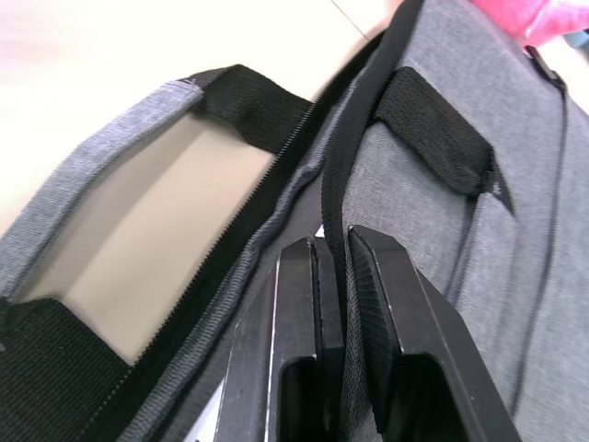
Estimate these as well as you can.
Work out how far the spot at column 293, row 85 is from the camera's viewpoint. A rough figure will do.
0.18 metres.
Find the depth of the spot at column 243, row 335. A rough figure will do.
0.06 metres.
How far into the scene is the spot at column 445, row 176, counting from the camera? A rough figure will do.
0.12 metres.
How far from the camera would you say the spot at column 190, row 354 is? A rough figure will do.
0.11 metres.
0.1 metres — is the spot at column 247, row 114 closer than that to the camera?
No.
